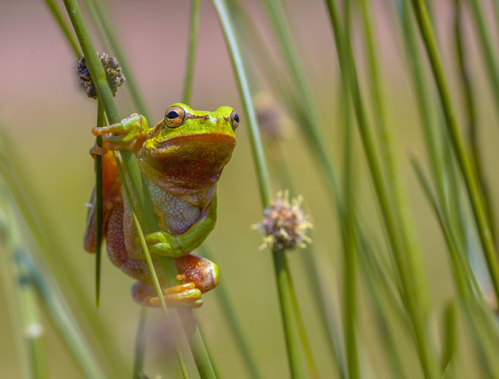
The breadth of the tree frog located at x=172, y=194 is about 2.4 cm.
At its longest, the tree frog located at x=172, y=194 measures roughly 4.0 cm.
The distance from the camera to the tree frog located at x=172, y=194 is 11.6 cm.
